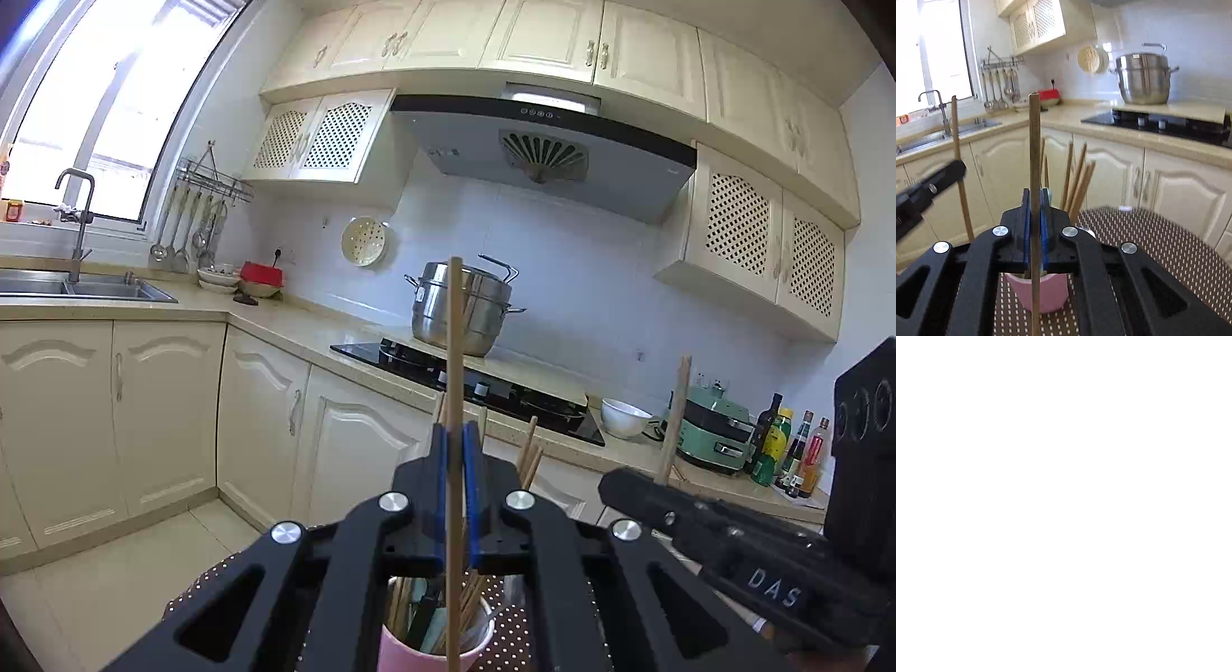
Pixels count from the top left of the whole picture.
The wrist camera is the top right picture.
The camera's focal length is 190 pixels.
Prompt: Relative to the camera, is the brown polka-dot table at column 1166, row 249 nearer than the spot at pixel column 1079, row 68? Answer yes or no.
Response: Yes.

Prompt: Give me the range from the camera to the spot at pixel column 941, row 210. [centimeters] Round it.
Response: 100 cm or so.

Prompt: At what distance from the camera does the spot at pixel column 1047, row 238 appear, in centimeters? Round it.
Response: Around 8 cm.

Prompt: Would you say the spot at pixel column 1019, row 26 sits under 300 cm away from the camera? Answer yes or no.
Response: Yes.

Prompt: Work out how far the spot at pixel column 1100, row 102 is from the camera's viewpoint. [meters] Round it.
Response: That's 1.41 m.

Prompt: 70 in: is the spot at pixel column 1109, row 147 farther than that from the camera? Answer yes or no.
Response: No.

